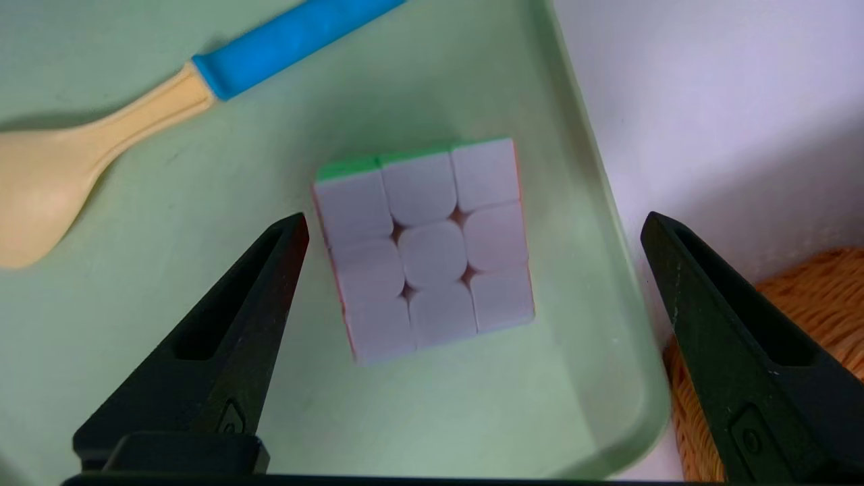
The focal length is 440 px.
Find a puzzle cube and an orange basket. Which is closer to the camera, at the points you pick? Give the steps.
Puzzle cube: pixel (425, 256), depth ≈ 12.0 cm
Orange basket: pixel (810, 296), depth ≈ 20.4 cm
Depths: 12.0 < 20.4
Closer to the camera: puzzle cube
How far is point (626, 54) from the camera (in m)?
0.185
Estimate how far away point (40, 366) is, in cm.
15.8
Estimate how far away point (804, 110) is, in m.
0.210
